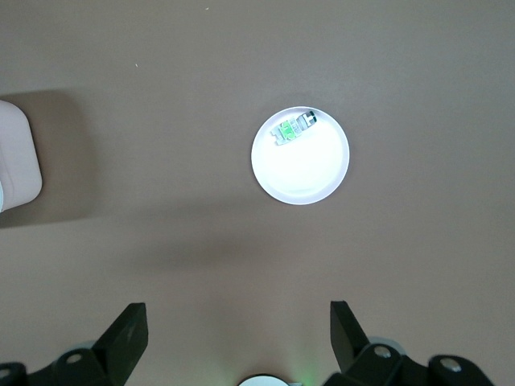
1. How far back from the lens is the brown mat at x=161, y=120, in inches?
Close to 23.6 inches.
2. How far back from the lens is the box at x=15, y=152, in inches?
Close to 21.4 inches.
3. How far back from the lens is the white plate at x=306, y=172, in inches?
Close to 23.8 inches.
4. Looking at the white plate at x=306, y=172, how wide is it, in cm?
About 18.6 centimetres across.
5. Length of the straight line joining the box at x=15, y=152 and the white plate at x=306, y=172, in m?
The distance is about 0.525 metres.
